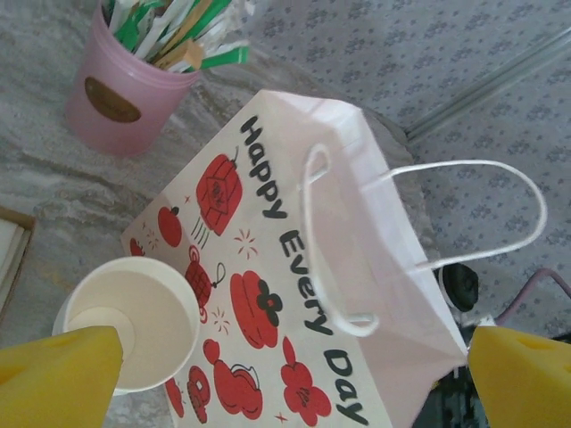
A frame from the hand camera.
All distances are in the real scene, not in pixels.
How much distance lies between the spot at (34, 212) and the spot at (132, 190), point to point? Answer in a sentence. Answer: The distance separating the spot at (34, 212) and the spot at (132, 190) is roughly 10.3 cm.
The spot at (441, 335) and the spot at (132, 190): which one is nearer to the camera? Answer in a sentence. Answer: Looking at the spot at (441, 335) and the spot at (132, 190), what sits nearer the lens is the spot at (441, 335).
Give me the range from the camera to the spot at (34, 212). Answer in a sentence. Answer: From the viewpoint of this photo, the spot at (34, 212) is 34.5 cm away.
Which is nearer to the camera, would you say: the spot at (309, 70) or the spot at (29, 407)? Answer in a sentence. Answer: Of the spot at (309, 70) and the spot at (29, 407), the one in front from the camera's view is the spot at (29, 407).
